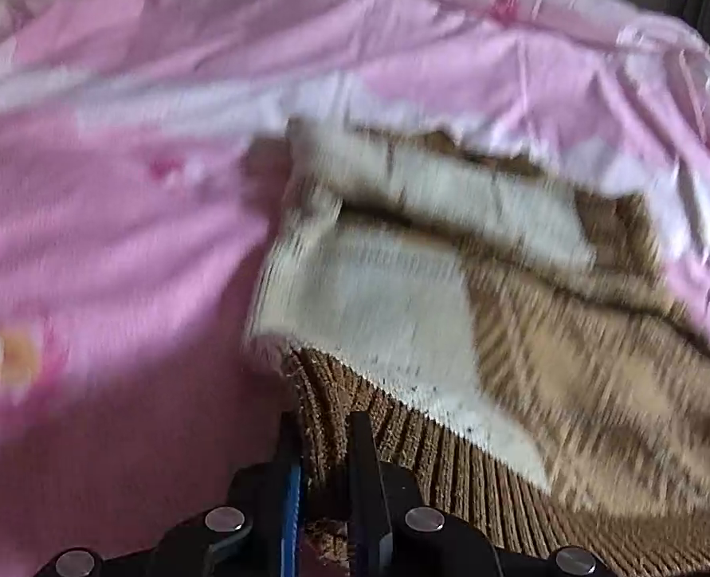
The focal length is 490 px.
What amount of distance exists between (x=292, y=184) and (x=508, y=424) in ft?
0.653

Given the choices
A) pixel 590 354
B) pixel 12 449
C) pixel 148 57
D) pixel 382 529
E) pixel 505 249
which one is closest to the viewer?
pixel 382 529

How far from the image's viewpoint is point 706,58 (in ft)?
2.196

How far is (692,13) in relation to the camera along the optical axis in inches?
64.49

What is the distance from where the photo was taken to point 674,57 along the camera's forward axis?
0.679 meters

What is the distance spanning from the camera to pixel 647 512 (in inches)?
8.08

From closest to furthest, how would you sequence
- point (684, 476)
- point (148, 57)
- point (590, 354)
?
point (684, 476) < point (590, 354) < point (148, 57)

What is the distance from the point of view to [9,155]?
11.87 inches

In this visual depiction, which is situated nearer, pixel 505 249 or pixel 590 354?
pixel 590 354

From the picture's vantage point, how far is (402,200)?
0.335 m

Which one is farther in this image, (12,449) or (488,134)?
(488,134)

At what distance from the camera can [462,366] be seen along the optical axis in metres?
0.254

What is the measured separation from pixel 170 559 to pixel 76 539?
12.4 centimetres

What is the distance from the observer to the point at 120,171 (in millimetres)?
323

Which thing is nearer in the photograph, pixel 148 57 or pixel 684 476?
pixel 684 476

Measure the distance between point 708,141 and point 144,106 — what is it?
77.5cm

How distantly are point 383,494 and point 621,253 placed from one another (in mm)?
407

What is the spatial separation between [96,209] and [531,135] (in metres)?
0.466

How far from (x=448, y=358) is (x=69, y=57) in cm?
52.9

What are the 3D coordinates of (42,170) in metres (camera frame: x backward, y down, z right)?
(-0.296, -0.087, -0.223)

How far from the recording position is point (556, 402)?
25.9cm

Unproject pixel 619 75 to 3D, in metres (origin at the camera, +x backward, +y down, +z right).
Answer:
(-0.662, -0.345, 0.433)

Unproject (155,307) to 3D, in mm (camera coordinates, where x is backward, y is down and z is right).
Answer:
(-237, 9, -101)
